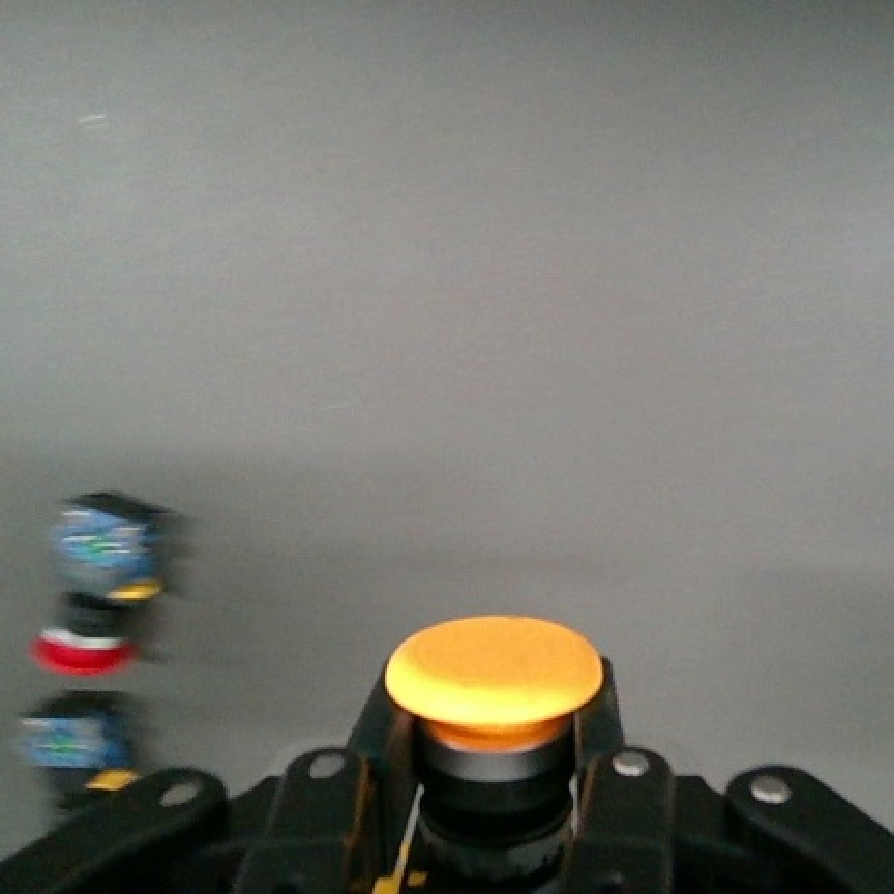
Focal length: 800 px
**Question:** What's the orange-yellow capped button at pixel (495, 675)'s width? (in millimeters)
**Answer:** 38

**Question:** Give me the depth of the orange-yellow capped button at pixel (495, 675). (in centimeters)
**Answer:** 14.1

